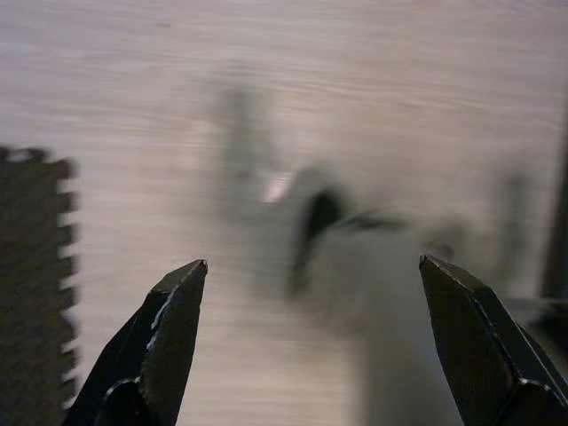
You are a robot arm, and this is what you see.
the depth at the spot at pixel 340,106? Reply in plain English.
Around 575 millimeters.
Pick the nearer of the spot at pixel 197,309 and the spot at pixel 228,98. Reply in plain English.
That's the spot at pixel 197,309.
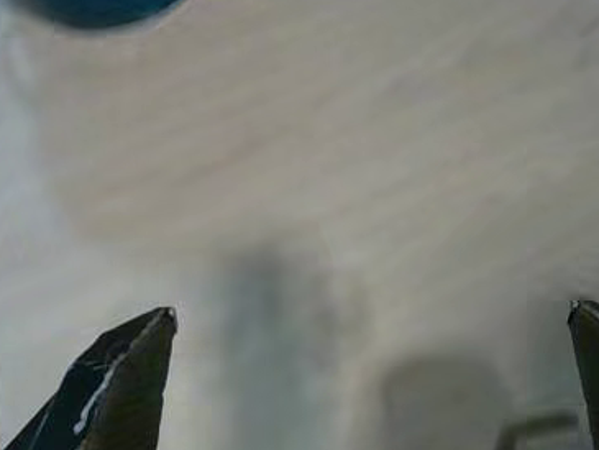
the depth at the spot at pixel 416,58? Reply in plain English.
Around 646 millimeters.
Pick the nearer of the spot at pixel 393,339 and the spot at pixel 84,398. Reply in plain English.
That's the spot at pixel 84,398.
